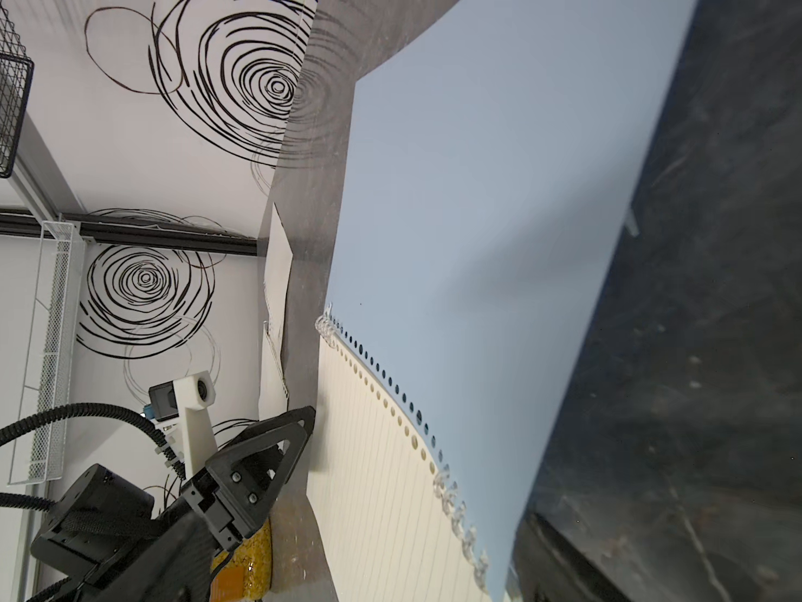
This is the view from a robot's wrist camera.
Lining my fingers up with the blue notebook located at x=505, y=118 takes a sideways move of 5 centimetres right.
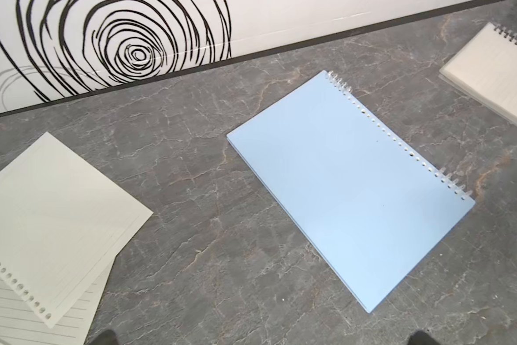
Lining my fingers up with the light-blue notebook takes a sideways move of 13 centimetres right.
